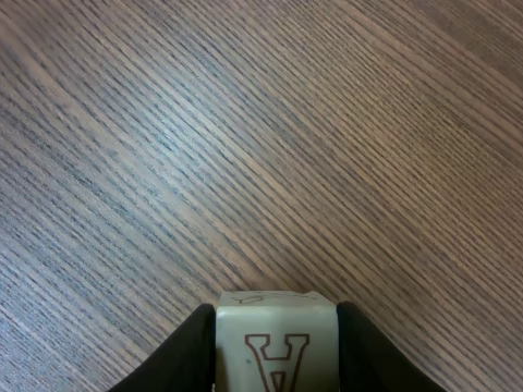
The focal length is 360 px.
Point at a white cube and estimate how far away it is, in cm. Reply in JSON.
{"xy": [276, 328], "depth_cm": 8.5}
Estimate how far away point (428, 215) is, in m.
0.125
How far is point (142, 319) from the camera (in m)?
0.113
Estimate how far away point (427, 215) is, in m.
0.125
